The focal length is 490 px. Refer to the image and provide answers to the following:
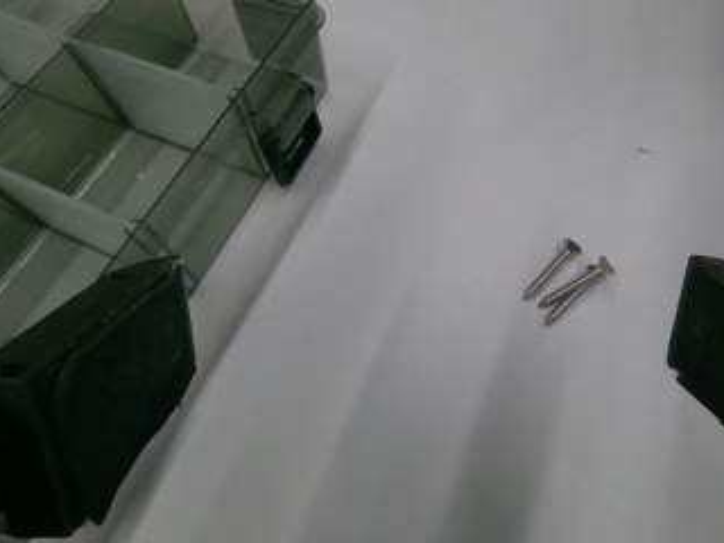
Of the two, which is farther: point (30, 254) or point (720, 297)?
point (30, 254)

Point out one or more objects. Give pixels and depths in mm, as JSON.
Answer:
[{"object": "screws", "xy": [573, 286], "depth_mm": 154}]

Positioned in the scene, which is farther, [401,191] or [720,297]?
[401,191]

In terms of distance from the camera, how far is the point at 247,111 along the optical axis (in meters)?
0.148

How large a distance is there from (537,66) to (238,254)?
0.461 ft

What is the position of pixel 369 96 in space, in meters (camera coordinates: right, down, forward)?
(0.004, -0.070, 0.197)

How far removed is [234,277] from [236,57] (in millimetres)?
101

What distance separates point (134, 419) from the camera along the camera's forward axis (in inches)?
2.96

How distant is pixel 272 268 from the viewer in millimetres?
168

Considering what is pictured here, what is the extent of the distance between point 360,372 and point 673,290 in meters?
0.104

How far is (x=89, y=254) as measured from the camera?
17.6 cm

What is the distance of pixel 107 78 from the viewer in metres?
0.171

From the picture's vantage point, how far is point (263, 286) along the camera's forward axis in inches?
6.49

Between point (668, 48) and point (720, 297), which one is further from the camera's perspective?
point (668, 48)

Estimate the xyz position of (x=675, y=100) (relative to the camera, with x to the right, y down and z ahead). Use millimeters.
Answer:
(123, -67, 183)

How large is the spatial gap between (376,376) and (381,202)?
62 millimetres

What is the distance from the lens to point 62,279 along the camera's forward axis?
0.565ft

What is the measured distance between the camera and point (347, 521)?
5.21 inches
